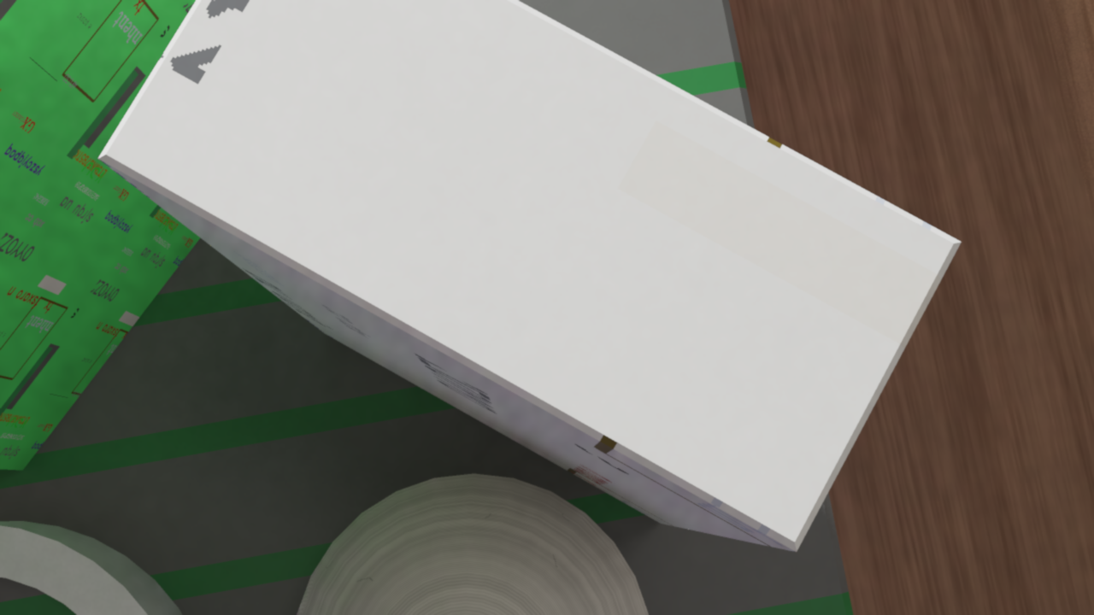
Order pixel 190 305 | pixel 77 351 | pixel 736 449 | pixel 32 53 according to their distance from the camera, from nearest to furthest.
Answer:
pixel 736 449 < pixel 32 53 < pixel 77 351 < pixel 190 305

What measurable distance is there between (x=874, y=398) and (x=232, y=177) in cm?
7.4

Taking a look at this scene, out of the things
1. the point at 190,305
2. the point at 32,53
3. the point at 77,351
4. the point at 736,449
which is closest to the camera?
the point at 736,449

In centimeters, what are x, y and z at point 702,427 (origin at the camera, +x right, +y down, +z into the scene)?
(1.7, 1.3, 15.4)

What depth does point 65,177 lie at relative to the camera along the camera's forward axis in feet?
0.80

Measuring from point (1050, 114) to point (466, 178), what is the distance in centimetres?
109.5

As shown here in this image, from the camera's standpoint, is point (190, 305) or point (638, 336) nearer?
point (638, 336)

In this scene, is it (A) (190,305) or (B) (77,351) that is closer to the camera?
(B) (77,351)

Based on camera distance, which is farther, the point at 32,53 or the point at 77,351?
the point at 77,351

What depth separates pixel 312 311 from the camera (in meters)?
0.24

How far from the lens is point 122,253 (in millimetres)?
291

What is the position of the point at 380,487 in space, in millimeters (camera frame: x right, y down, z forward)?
(-38, 41, 322)

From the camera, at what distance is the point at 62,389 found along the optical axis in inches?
12.24

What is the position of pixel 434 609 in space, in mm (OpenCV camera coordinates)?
(-20, 53, 251)

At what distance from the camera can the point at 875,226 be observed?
0.16 meters

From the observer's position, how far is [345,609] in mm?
258

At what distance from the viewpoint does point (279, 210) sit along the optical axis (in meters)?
0.16

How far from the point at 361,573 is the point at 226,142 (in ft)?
0.40

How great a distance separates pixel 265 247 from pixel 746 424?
0.184ft

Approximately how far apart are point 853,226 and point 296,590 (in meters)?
0.20

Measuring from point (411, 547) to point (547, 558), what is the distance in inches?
0.98

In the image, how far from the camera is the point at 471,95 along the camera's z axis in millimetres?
159

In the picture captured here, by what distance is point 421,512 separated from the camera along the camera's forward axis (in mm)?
266
